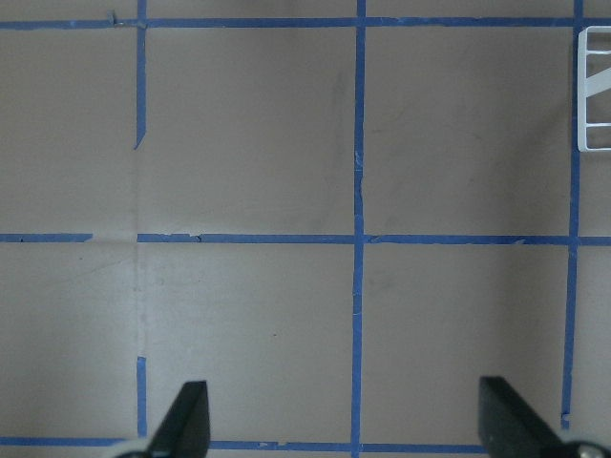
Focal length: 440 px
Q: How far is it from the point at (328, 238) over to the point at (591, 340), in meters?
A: About 0.317 meters apart.
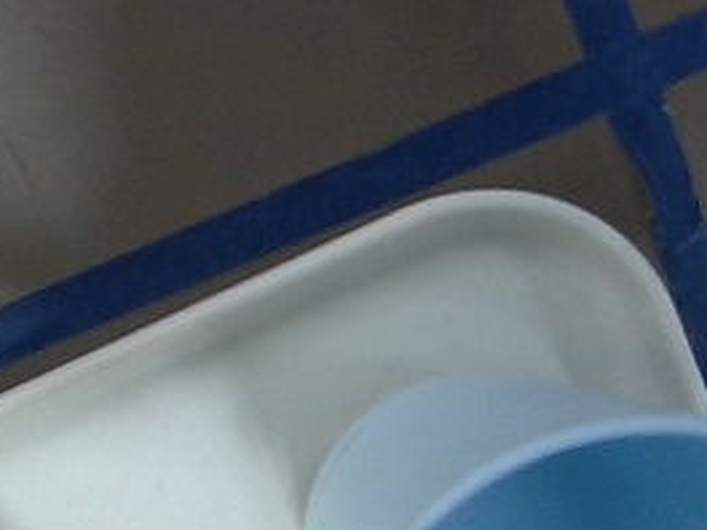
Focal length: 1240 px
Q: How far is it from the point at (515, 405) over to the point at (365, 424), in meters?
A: About 0.029 meters apart.
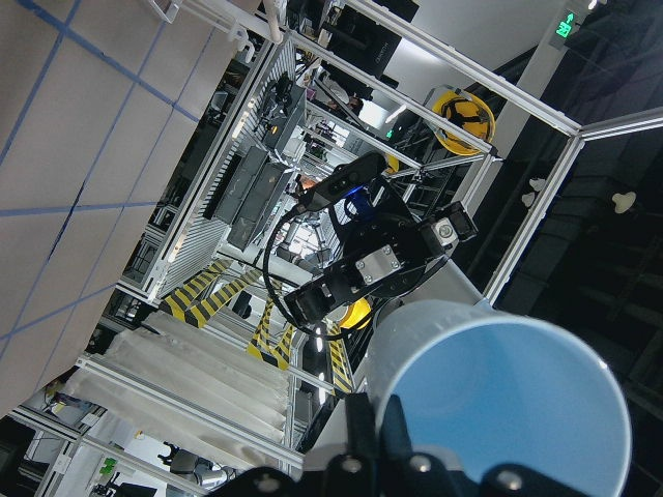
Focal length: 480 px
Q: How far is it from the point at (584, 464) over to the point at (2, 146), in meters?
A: About 0.631 meters apart.
